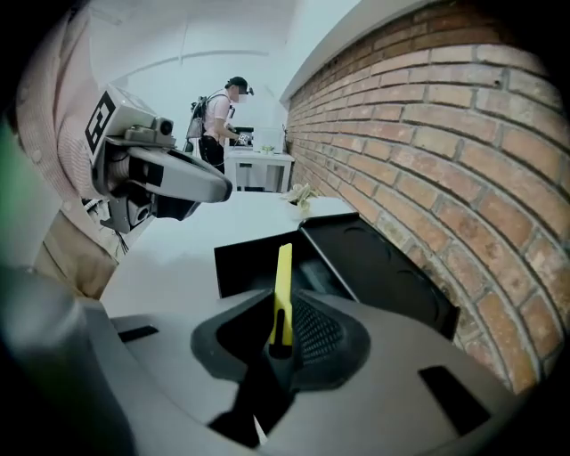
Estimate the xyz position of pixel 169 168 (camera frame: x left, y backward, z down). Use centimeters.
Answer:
(9.4, -8.2, -4.6)

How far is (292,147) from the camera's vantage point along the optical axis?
1231 mm

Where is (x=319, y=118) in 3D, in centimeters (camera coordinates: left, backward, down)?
(-19.7, -67.1, -64.6)

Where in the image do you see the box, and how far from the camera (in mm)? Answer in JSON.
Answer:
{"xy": [253, 261], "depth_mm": 190}

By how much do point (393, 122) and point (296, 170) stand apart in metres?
0.90

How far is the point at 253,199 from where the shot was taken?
418 millimetres

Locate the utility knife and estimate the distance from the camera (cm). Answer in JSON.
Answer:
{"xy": [281, 289], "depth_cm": 11.1}

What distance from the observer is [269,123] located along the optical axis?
1561 mm

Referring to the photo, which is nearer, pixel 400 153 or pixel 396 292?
pixel 396 292

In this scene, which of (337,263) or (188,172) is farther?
(337,263)

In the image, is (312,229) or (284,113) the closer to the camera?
(312,229)

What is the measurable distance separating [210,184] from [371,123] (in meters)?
0.50

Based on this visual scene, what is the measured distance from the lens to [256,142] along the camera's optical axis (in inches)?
45.43

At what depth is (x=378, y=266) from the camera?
156 millimetres

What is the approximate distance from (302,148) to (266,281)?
1.04m

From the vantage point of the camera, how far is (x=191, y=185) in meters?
0.10

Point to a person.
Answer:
(217,124)

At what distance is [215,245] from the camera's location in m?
0.25

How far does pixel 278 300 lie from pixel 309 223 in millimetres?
123

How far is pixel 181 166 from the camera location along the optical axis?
8.8cm
